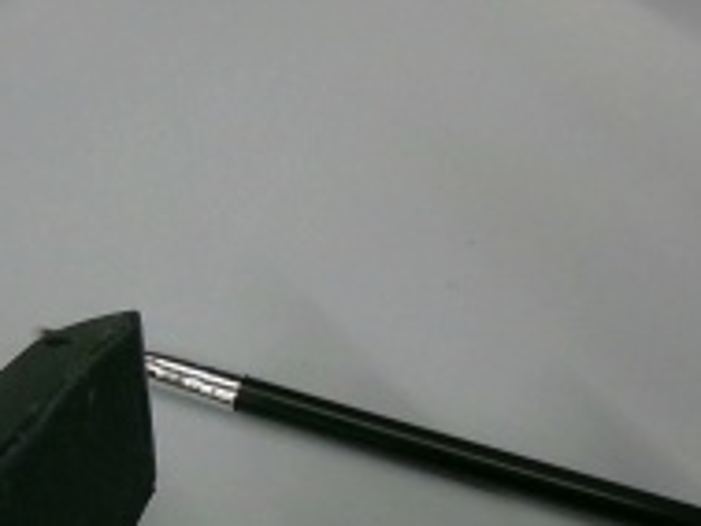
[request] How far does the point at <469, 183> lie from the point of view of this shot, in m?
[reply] approx. 0.152 m
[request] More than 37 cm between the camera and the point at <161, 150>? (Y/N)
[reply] N
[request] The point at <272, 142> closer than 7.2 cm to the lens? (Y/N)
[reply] N
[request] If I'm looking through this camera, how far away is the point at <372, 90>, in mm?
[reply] approx. 165 mm
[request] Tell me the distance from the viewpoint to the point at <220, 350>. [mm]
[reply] approx. 137 mm
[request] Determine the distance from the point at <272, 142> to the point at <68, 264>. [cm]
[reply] approx. 4.4 cm
